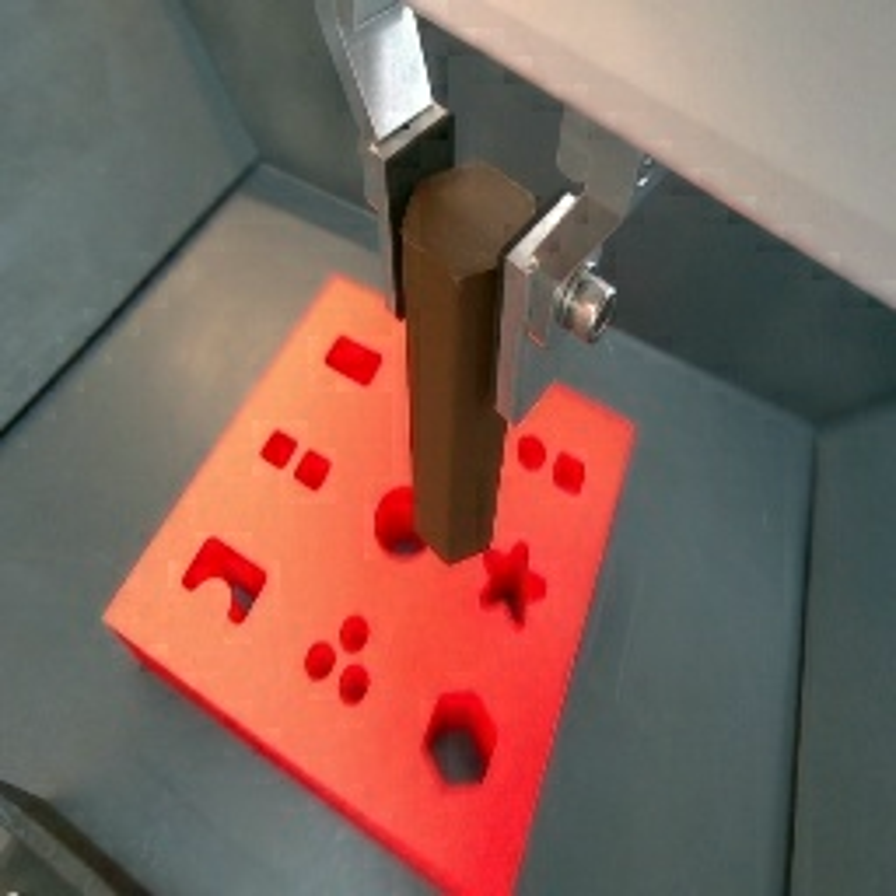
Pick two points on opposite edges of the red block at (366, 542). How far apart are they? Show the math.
Physical size ≈ 22.7 cm
Opposite edges: (220, 445), (570, 678)
Size in pixels = √((570 − 220)² + (678 − 445)²) = 420 px
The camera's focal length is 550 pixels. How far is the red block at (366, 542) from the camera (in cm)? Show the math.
Distance = focal length × physical size / size in pixels = 550 × 22.7 / 420 = 29.7 cm
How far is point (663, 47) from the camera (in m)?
0.067
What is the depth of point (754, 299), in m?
0.400
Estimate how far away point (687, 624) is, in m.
0.351
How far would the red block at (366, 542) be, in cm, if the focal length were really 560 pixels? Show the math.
Distance = focal length × physical size / size in pixels = 560 × 22.7 / 420 = 30.3 cm
